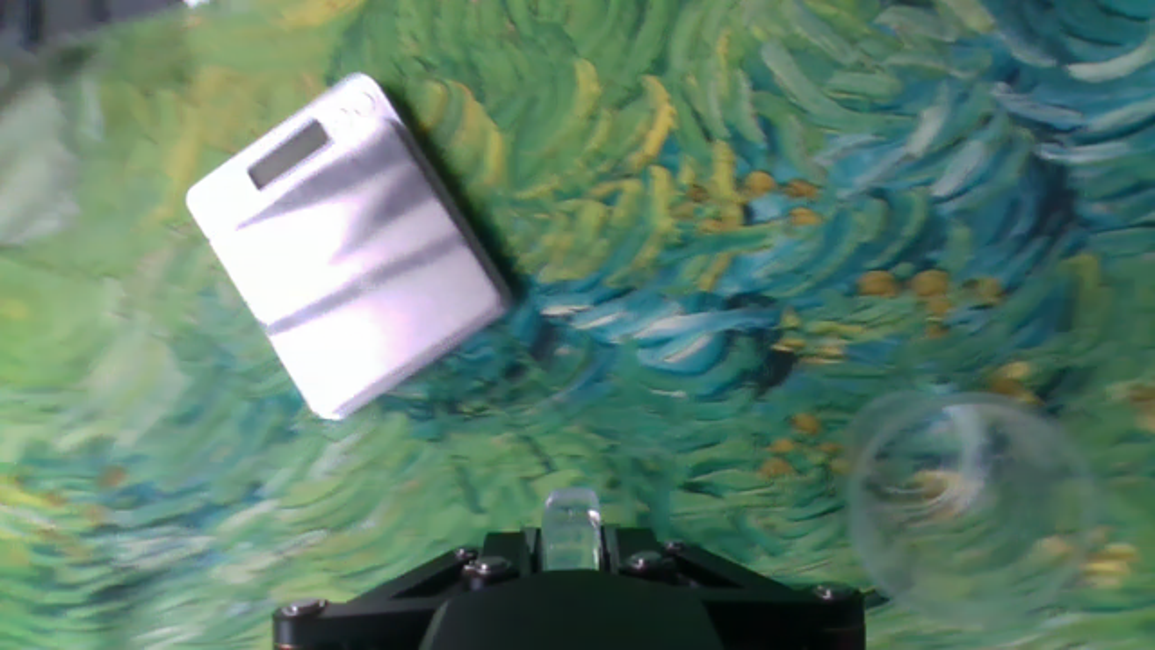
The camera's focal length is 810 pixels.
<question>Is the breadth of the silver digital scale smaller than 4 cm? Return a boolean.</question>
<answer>False</answer>
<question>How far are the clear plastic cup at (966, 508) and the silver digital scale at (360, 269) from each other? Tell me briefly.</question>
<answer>Roughly 29.1 cm.</answer>
